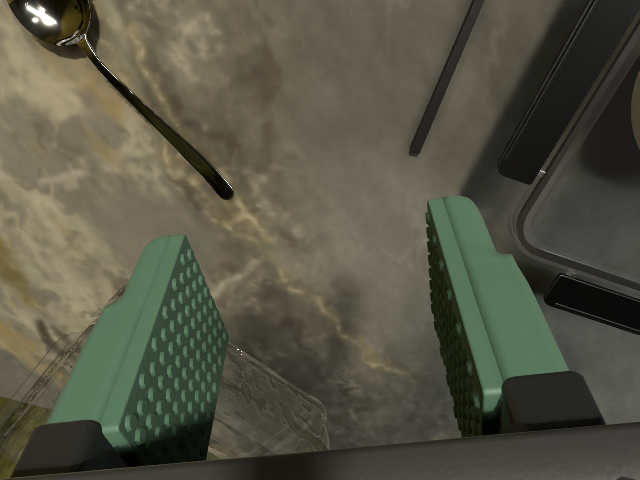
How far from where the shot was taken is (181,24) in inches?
11.87

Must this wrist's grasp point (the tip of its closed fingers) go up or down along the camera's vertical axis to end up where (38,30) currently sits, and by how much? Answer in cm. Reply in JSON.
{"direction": "up", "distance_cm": 13.1}

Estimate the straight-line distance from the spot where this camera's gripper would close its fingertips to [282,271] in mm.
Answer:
257

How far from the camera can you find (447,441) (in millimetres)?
63

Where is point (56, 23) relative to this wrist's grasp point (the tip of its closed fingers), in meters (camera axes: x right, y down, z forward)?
(-0.154, -0.136, 0.169)

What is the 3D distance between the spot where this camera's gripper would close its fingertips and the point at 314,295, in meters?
0.267

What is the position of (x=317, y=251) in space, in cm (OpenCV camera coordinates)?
(-0.2, 0.8, 37.5)

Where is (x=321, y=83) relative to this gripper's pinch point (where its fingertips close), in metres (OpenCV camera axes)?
(0.002, -0.105, 0.183)

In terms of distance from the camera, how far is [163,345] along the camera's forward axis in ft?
0.336

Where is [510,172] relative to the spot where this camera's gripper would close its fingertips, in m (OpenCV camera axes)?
(0.102, -0.045, 0.141)

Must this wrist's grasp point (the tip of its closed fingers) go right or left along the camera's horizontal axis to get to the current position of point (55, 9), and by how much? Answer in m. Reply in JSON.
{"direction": "left", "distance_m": 0.153}

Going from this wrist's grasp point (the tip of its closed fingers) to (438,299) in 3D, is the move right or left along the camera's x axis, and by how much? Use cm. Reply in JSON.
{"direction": "right", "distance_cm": 2.7}

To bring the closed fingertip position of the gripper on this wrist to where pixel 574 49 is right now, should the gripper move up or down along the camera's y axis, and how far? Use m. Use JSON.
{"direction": "up", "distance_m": 0.098}

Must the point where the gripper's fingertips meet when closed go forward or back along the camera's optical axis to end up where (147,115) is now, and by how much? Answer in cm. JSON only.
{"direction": "forward", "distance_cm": 18.6}

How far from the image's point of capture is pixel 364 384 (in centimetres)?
44.0

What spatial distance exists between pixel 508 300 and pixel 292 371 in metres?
0.368

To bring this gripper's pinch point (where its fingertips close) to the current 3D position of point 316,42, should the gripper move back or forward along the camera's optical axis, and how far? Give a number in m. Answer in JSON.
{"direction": "forward", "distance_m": 0.171}

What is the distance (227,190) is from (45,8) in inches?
5.86

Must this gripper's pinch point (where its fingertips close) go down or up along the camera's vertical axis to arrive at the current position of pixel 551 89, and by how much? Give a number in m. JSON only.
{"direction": "up", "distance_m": 0.082}
